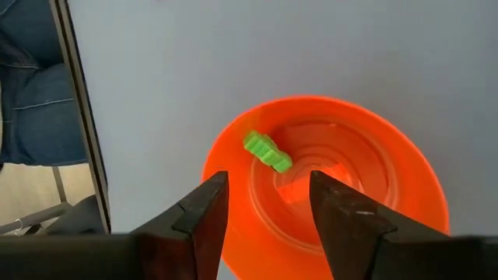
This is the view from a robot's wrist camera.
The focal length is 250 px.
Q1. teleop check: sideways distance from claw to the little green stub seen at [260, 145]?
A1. left: 0.003 m

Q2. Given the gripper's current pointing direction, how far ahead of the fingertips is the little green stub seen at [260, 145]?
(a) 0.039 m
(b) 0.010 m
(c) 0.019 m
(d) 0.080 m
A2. a

